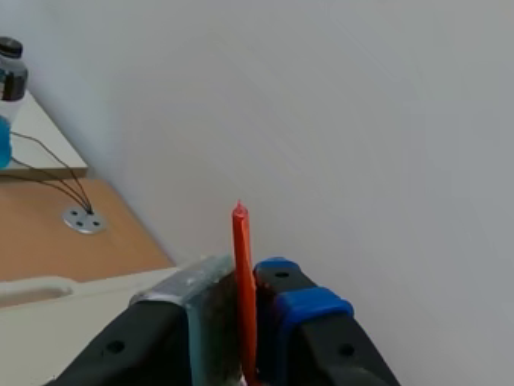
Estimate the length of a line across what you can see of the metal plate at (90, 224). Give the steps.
Real size ≈ 7.5 cm
Opposite edges: (63, 213), (106, 228)
Apparent size = √((106 − 63)² + (228 − 213)²) = 46 px
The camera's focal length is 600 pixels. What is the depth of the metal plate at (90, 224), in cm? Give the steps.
Distance = focal length × real size ÷ apparent size = 600 × 7.5 ÷ 46 = 97.8 cm
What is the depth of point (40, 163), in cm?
107.8
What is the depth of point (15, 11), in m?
1.272
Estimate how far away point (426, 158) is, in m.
0.699
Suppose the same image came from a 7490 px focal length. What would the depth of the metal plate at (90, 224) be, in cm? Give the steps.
Distance = focal length × real size ÷ apparent size = 7490 × 7.5 ÷ 46 = 1221.2 cm
